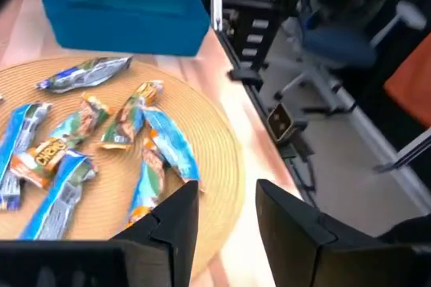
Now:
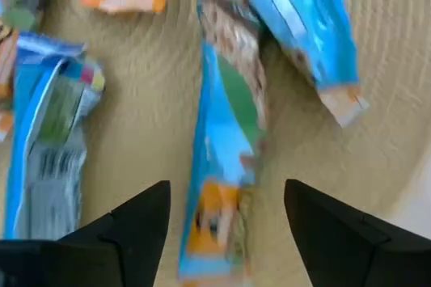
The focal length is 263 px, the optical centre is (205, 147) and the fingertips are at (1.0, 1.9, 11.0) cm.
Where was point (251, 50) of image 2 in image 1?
[159, 164]
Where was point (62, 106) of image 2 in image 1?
[79, 173]
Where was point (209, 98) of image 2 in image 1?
[141, 178]
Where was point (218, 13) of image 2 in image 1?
[149, 151]
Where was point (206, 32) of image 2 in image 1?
[143, 156]
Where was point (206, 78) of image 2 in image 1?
[141, 171]
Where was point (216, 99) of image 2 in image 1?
[144, 178]
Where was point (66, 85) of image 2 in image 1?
[84, 166]
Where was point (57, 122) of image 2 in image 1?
[75, 178]
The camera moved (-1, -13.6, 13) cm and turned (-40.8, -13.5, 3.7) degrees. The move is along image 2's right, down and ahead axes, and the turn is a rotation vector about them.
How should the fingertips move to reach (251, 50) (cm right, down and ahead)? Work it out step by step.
In image 1: (159, 164)
Lens distortion: small
Corrected for the turn = (159, 164) rotated by (40.8, 13.5, -3.7) degrees = (215, -50)
Shift in y = -50 − 50 = -100 px
Pixels from centre = -50 − 147 = -197 px
Depth = (focal length × move down − pixels from centre × move ahead) / shift = (263 × (-13.6) − (-197) × 13) / (-100) = (-3576.8 − (-2561)) / (-100) = -1015.8 / (-100) = 10.2 cm
Right of the camera = (x − centre x) × depth / focal length = (251 − 205) × 10.2 / 263 = 1.8 cm
Down from the camera = (y − centre y) × depth / focal length = (50 − 147) × 10.2 / 263 = -3.8 cm
Offset = (right, down, depth) − fingertips = (1.8, -3.8, 10.2) − (1.0, 1.9, 11.0) = (0.8, -5.7, -0.8) cm
Between the fingers? no
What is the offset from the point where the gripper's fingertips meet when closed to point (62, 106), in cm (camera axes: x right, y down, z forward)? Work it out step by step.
In image 1: (79, 173)
Lens distortion: small
Corrected for the turn = (79, 173) rotated by (40.8, 13.5, -3.7) degrees = (130, -24)
Shift in y = -24 − 106 = -130 px
Pixels from centre = -24 − 147 = -171 px
Depth = (focal length × move down − pixels from centre × move ahead) / shift = (263 × (-13.6) − (-171) × 13) / (-130) = (-3576.8 − (-2223)) / (-130) = -1353.8 / (-130) = 10.4 cm
Right of the camera = (x − centre x) × depth / focal length = (62 − 205) × 10.4 / 263 = -5.7 cm
Down from the camera = (y − centre y) × depth / focal length = (106 − 147) × 10.4 / 263 = -1.6 cm
Offset = (right, down, depth) − fingertips = (-5.7, -1.6, 10.4) − (1.0, 1.9, 11.0) = (-6.7, -3.5, -0.6) cm
Between the fingers? no
